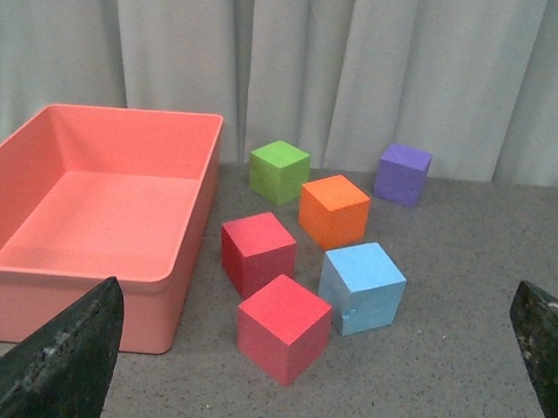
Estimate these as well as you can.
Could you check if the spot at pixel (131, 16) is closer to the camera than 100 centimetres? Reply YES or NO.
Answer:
YES
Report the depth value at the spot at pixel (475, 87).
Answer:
64.8 centimetres
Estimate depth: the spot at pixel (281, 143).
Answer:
67.0 centimetres
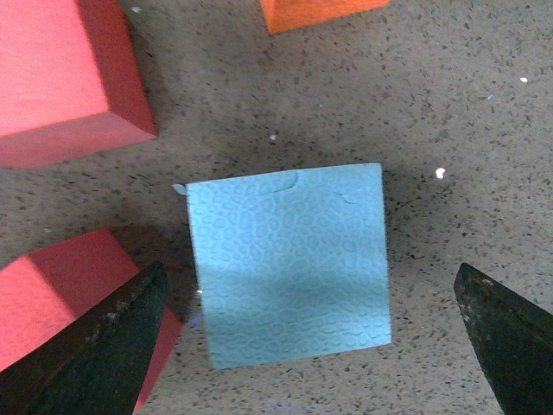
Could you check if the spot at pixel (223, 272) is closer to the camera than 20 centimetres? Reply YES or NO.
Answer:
YES
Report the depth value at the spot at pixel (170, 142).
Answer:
15.5 centimetres
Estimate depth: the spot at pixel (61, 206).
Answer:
15.1 centimetres
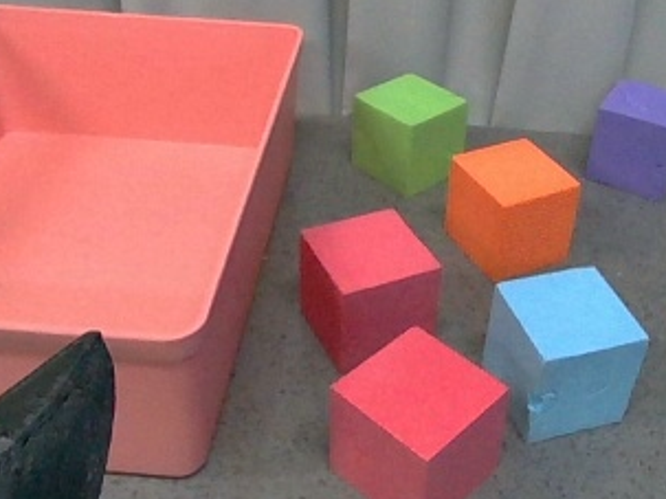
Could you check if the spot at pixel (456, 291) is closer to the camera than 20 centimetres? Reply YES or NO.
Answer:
NO
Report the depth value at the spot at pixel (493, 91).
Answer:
72.0 centimetres
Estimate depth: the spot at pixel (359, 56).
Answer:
69.3 centimetres
